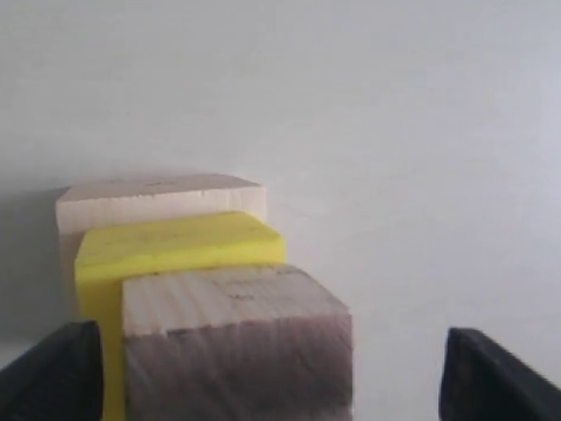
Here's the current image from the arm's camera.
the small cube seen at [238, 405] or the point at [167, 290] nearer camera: the small cube seen at [238, 405]
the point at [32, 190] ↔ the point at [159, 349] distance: 195 mm
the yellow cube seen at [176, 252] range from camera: 168 mm
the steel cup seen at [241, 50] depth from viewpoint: not found
